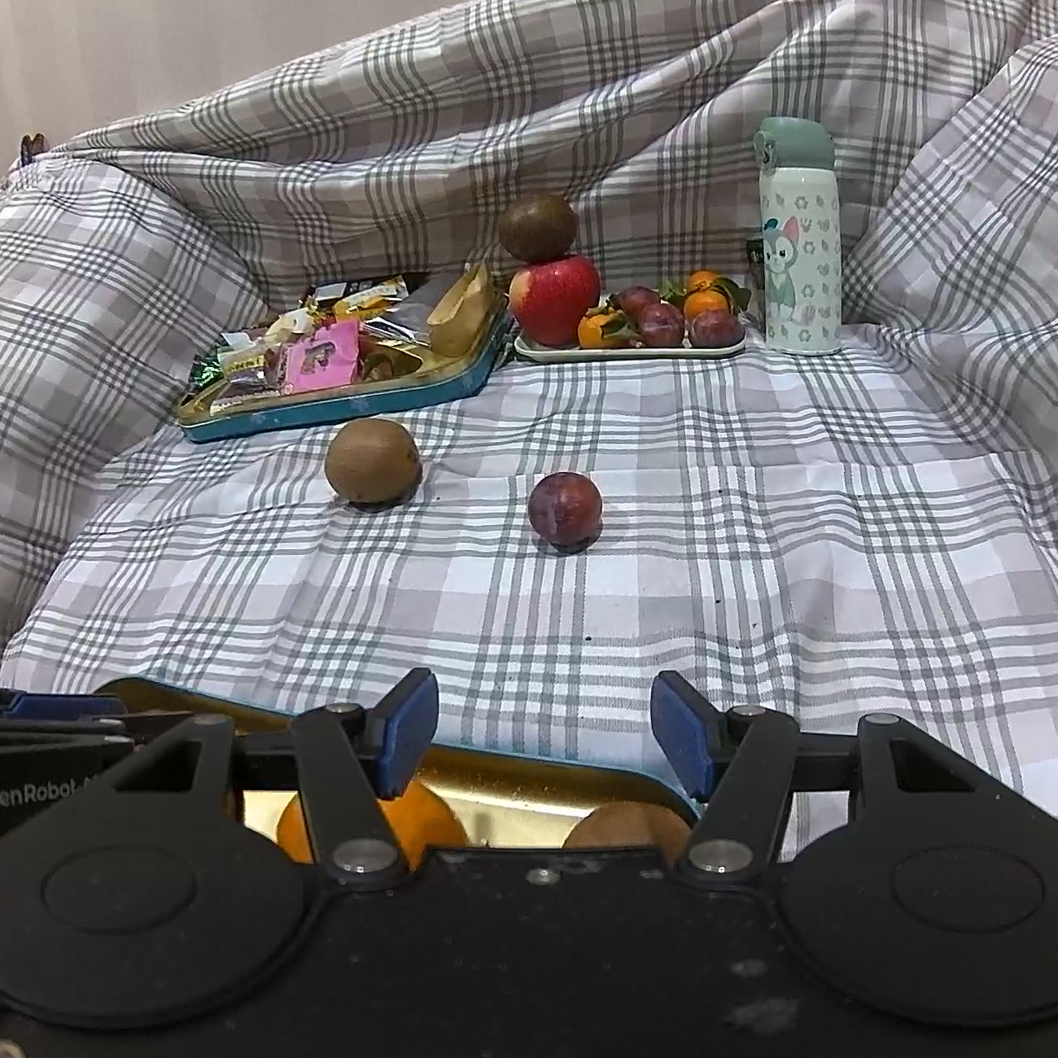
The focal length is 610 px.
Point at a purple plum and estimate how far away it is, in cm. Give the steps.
Pixel: (566, 507)
Opposite edges: (527, 512), (602, 512)
Apparent span = 602 - 527 = 75 px
Actual span ≈ 3.8 cm
Depth = focal length · actual span / apparent span = 610 · 3.8 / 75 = 30.9 cm
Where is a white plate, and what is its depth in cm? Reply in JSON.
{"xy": [631, 348], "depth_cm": 45.5}
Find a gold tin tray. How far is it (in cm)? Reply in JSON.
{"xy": [533, 770], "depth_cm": 22.3}
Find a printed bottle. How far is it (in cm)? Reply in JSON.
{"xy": [797, 237], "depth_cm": 39.2}
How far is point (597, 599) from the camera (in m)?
0.29
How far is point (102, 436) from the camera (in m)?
0.45
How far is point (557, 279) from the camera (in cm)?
45.2
